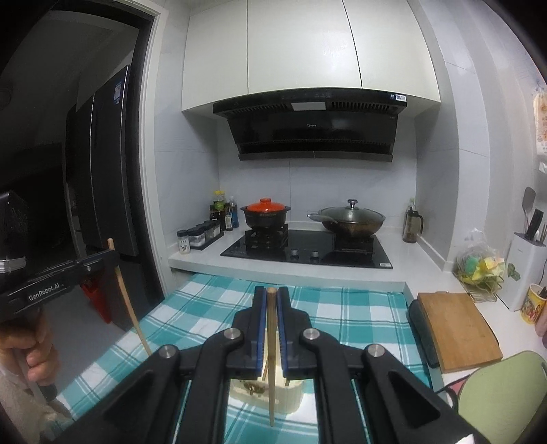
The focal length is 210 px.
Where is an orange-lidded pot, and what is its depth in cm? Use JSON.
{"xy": [266, 213], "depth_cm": 96.4}
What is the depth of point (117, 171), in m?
0.798
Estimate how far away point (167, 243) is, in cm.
90.7
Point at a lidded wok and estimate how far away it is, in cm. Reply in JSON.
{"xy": [348, 219], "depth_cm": 83.5}
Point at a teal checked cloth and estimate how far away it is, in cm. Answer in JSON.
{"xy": [341, 318], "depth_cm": 57.9}
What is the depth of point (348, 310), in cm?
61.0
